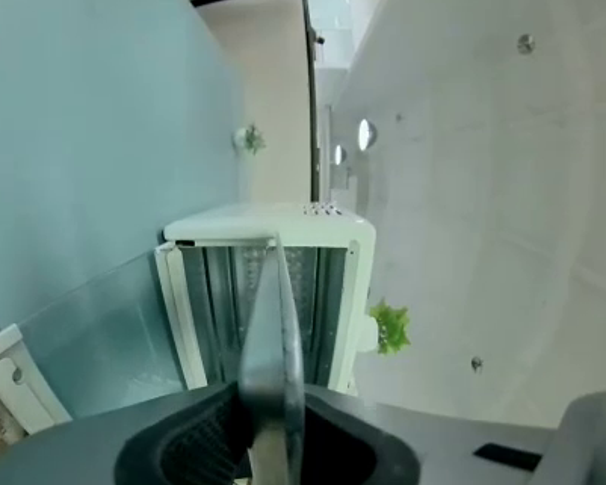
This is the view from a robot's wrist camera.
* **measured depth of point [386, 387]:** 3352 mm.
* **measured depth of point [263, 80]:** 725 mm.
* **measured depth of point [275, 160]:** 786 mm.
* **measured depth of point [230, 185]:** 613 mm.
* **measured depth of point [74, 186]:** 133 mm.
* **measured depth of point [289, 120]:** 761 mm.
